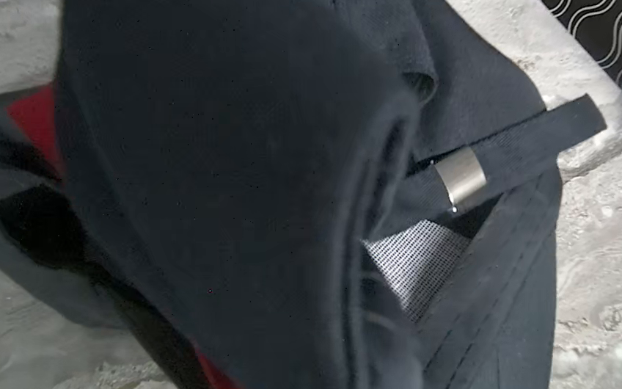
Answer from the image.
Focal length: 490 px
<question>Estimate depth: the metal buckle located at (463,184). I need it in cm.</question>
<answer>The z-distance from the camera to the metal buckle located at (463,184) is 17.1 cm.</answer>
<question>Who's farther from the camera here, the dark strap located at (554,123) or pixel (608,95)?</question>
<answer>In terms of distance to the camera, between the dark strap located at (554,123) and pixel (608,95) the larger belongs to pixel (608,95).</answer>
<question>What is the depth value of pixel (526,120)? I need it in cm.</question>
<answer>The range from the camera to pixel (526,120) is 18.5 cm.</answer>
<question>Compute the depth of pixel (618,136) in camera coordinates. I need it in cm.</question>
<answer>From where the picture was taken, pixel (618,136) is about 43.8 cm away.</answer>
<question>Distance of pixel (615,187) from the lens? I need it in cm.</question>
<answer>Pixel (615,187) lies at roughly 40.7 cm from the camera.</answer>
<question>Estimate the distance from the camera to pixel (454,88). I need it in cm.</question>
<answer>Pixel (454,88) appears at a camera distance of 18.2 cm.</answer>
<question>Of pixel (597,373) and pixel (604,46), which sits deeper in the scene?</question>
<answer>Of pixel (597,373) and pixel (604,46), the more remote from the camera is pixel (604,46).</answer>
<question>How far is the metal buckle located at (463,184) from pixel (597,373)? I need it in cm.</question>
<answer>The segment joining the metal buckle located at (463,184) and pixel (597,373) has a length of 24.2 cm.</answer>
